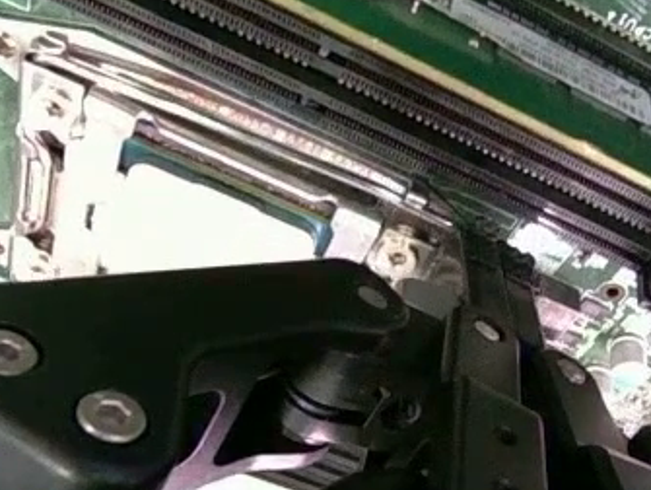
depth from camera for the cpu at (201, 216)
About 158mm
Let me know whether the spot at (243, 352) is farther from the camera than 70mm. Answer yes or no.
Yes
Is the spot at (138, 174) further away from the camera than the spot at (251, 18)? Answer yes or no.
Yes
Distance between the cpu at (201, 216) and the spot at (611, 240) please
About 80mm
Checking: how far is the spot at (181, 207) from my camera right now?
About 158mm
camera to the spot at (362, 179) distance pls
About 149mm
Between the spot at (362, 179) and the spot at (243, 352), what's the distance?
About 62mm
